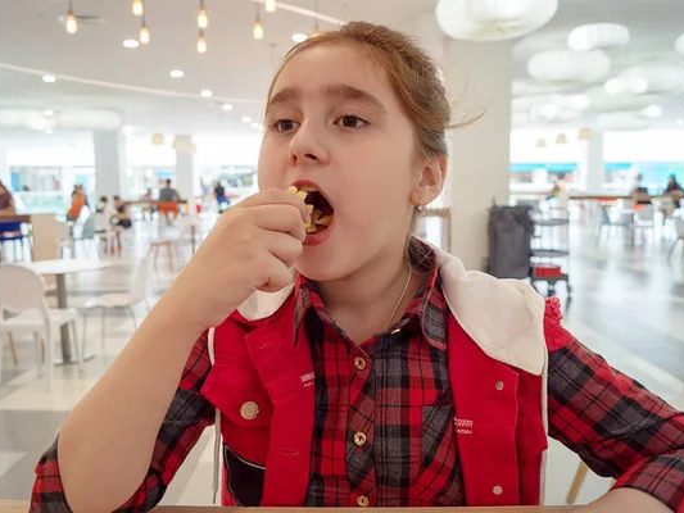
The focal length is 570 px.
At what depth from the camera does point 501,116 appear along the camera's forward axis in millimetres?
6476

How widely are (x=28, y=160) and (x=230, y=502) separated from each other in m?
29.4

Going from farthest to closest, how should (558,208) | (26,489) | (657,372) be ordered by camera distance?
1. (558,208)
2. (657,372)
3. (26,489)

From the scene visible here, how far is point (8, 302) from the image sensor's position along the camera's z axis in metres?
3.71

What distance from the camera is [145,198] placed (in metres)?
18.2

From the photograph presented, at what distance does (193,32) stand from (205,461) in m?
5.97

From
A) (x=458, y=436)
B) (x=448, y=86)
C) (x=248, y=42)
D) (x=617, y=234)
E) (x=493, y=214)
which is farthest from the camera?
(x=617, y=234)

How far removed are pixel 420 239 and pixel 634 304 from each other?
551 cm

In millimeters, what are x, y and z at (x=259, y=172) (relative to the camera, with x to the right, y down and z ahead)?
(-127, -130, 885)

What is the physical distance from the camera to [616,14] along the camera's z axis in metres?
6.65

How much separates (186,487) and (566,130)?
874 inches

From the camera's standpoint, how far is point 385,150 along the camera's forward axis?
2.74ft

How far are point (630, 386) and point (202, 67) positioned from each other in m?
9.56

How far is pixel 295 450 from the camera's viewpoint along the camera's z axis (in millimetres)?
801

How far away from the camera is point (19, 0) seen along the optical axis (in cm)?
578

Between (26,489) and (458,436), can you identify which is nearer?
(458,436)

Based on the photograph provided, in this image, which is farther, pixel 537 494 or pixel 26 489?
pixel 26 489

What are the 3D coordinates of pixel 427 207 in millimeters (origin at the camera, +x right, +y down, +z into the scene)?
(170, -98, 1136)

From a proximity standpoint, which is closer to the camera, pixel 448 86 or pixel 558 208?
pixel 448 86

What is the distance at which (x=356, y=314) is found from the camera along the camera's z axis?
0.95m

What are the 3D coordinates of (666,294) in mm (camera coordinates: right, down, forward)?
(3534, 412, 6267)

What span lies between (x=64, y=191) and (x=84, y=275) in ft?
67.1

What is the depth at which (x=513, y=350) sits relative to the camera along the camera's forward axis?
836 millimetres
